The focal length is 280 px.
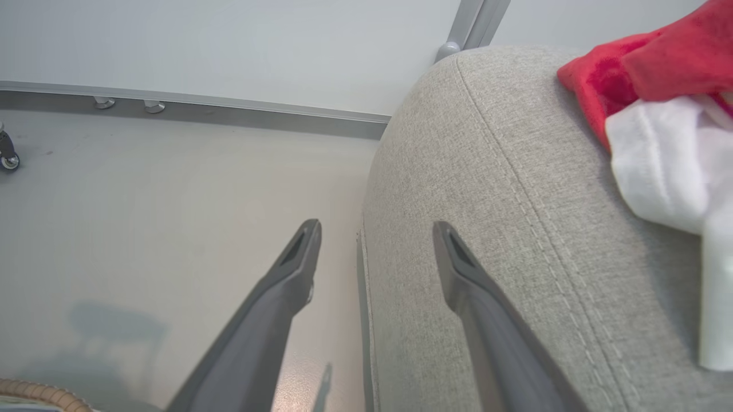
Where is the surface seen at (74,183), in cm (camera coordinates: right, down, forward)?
(-49.3, -3.5, 45.7)

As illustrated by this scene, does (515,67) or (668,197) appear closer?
(668,197)

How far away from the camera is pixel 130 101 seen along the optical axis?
23.47 inches

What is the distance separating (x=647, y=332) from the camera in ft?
0.302

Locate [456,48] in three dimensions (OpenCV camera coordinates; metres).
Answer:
(0.155, -0.265, 0.473)

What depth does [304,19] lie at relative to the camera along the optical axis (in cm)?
43.2

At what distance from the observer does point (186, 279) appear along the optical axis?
15.66 inches

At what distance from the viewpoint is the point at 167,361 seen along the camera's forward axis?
13.25 inches

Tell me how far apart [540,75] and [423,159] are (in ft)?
0.314

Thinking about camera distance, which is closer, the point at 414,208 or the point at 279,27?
the point at 414,208

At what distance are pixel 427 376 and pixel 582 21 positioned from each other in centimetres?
60.2

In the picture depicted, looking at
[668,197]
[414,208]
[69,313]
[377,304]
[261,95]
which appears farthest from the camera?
[261,95]

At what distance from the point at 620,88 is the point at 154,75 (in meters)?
0.633

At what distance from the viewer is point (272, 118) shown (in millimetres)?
640

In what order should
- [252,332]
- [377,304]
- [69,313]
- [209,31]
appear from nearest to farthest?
1. [252,332]
2. [377,304]
3. [69,313]
4. [209,31]

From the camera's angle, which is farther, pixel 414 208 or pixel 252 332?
pixel 414 208

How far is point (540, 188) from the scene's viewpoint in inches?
5.36

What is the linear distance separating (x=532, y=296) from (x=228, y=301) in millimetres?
390

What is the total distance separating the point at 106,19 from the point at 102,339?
0.463 m

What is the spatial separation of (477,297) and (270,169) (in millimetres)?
526

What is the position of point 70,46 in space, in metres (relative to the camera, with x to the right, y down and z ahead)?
(-0.482, -0.259, 0.430)

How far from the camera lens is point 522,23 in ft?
1.494

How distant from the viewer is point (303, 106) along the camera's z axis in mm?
553
